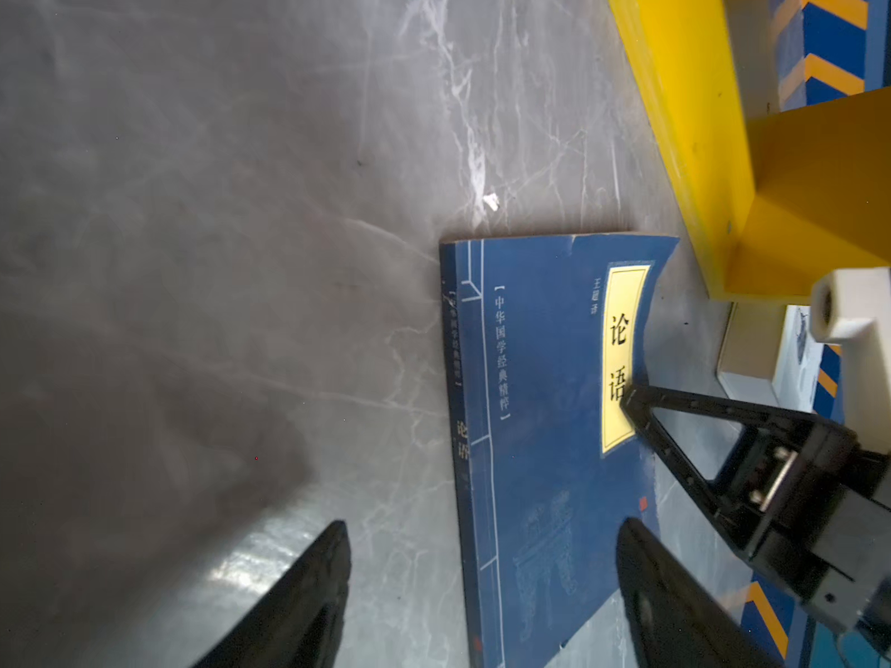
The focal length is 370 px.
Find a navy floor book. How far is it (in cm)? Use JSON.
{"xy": [546, 302], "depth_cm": 15.4}
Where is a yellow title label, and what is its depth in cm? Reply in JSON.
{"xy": [623, 276], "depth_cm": 19.0}
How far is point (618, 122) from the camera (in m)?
0.20
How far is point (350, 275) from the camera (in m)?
0.11
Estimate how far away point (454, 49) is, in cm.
12.5
